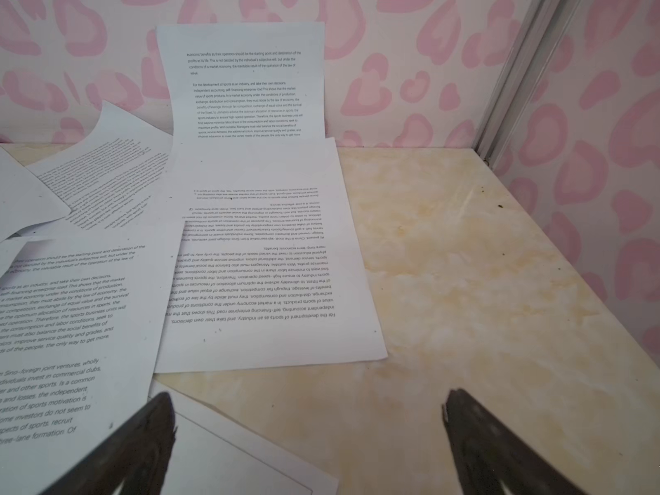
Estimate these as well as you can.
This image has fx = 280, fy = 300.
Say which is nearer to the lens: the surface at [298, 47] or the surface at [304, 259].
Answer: The surface at [304, 259].
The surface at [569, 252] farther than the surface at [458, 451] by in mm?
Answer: Roughly 248 mm.
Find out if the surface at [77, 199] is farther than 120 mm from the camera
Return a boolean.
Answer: True
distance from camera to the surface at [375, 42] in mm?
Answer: Roughly 358 mm.
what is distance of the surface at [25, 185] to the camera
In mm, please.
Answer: Roughly 291 mm.
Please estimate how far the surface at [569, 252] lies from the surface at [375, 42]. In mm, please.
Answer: Roughly 330 mm.
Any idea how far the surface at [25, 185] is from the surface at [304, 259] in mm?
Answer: Roughly 335 mm.
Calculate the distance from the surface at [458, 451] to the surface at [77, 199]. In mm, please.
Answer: Roughly 390 mm.
